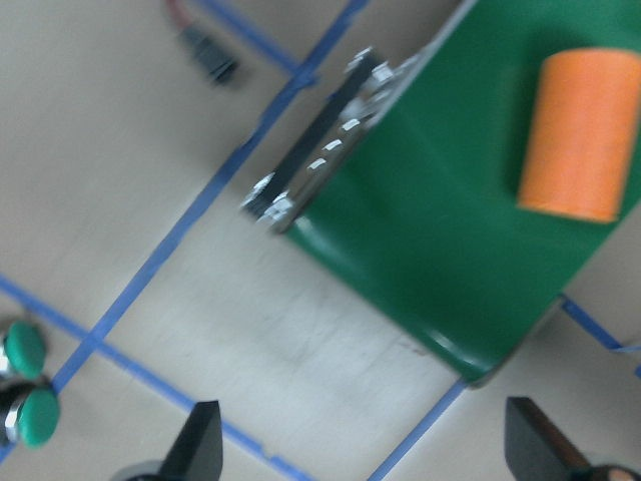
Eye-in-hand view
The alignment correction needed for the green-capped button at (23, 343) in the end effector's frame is 21.6 centimeters to the left and 2.8 centimeters down.
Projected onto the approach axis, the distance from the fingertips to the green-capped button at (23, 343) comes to 14.9 centimeters.
